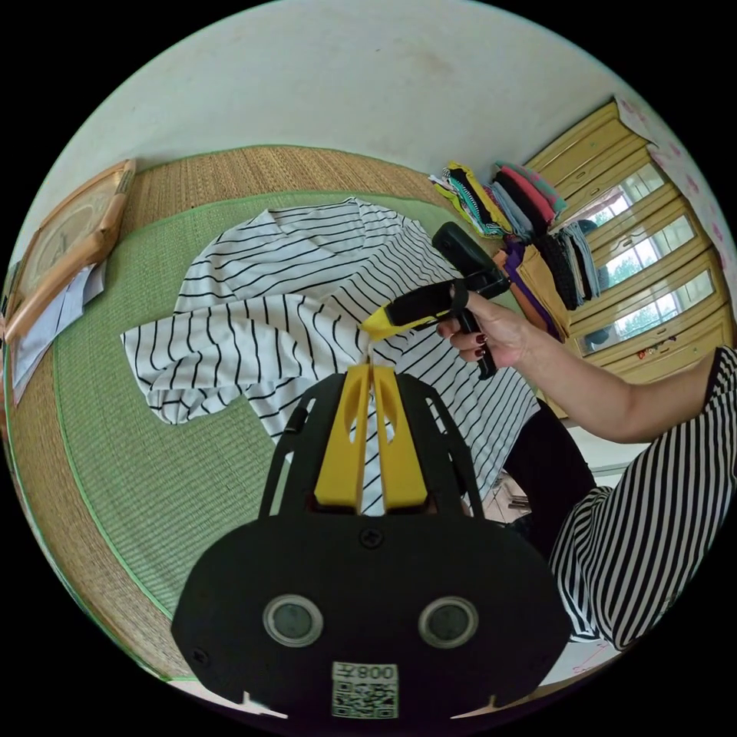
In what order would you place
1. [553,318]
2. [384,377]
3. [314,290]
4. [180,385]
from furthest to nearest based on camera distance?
1. [553,318]
2. [314,290]
3. [180,385]
4. [384,377]

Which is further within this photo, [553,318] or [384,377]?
[553,318]

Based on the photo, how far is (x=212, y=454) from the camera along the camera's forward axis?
219mm

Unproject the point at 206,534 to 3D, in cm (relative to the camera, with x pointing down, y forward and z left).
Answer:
(20.5, 18.1, 21.4)

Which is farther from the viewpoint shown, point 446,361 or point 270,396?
point 446,361

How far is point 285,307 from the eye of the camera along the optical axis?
295 mm

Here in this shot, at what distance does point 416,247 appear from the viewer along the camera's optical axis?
50.8 centimetres

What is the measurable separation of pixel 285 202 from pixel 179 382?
0.429 meters

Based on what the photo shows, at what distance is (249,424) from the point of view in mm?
252

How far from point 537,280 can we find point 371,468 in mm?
953

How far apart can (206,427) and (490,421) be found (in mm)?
539

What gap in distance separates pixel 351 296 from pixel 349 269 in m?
0.071

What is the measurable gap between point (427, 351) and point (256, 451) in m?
0.349

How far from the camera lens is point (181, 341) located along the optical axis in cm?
21.9

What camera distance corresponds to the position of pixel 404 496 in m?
0.062

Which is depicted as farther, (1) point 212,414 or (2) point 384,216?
(2) point 384,216

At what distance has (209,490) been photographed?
0.204m

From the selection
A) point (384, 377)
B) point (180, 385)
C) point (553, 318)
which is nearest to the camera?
point (384, 377)

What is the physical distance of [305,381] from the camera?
291 millimetres

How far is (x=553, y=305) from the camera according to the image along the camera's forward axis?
695 mm

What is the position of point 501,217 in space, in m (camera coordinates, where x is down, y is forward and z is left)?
(-0.743, 0.745, -0.612)

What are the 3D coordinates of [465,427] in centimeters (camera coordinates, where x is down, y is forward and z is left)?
(10.4, 40.6, -19.0)

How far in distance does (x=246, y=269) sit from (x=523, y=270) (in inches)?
36.91
